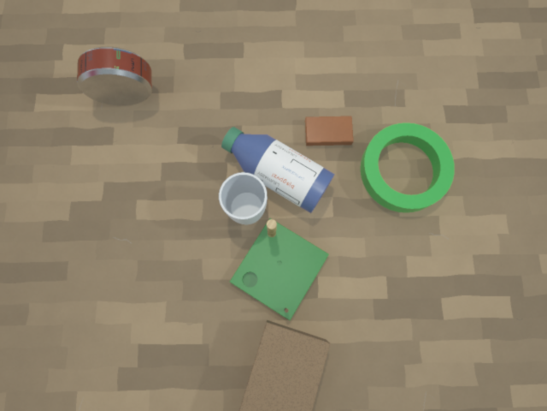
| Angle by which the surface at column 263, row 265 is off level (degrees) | 0 degrees |
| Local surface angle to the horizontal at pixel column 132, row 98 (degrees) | 90 degrees |
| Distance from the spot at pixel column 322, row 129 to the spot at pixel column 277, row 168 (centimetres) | 9.5 cm |
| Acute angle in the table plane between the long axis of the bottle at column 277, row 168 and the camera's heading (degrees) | 58 degrees |
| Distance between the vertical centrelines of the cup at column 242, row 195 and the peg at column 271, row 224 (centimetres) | 4.4 cm |
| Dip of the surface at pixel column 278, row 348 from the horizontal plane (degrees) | 0 degrees |
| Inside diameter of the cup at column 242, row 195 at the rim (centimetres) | 4.7 cm |
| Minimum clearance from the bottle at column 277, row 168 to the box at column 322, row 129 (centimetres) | 2.6 cm |
